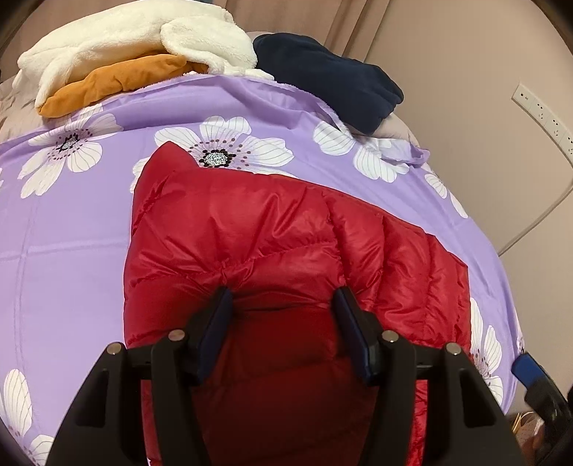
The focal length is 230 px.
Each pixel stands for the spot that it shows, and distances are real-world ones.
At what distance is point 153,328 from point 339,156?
379mm

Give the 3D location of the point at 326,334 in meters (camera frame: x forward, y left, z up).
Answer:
(0.091, -0.017, -0.044)

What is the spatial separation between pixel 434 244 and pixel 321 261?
0.269 feet

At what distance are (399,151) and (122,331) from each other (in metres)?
0.558

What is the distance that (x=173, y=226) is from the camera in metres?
0.105

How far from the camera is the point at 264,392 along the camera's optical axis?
71 millimetres

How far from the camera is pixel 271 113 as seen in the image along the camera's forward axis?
1.192 feet

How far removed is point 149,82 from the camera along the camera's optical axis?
264mm

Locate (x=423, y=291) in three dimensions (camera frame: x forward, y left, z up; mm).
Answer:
(104, -75, -32)

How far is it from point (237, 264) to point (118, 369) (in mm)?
72

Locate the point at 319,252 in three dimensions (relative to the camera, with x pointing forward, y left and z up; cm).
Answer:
(10.8, -1.6, -0.9)

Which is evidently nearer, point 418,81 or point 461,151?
point 461,151

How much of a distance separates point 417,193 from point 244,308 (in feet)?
1.314

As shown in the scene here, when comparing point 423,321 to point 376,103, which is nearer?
point 423,321

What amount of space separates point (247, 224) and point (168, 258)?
4.4 cm

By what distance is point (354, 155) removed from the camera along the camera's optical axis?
387 mm

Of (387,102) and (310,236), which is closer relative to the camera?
(310,236)

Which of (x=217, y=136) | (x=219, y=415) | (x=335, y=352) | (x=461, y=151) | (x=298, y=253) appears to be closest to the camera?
(x=219, y=415)

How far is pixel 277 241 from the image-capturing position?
0.108m

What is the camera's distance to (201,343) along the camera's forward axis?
0.066 meters

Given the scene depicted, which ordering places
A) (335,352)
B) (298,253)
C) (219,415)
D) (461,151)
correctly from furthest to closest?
(461,151), (298,253), (335,352), (219,415)

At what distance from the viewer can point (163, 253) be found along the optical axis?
0.330ft

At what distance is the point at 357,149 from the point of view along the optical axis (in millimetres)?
389
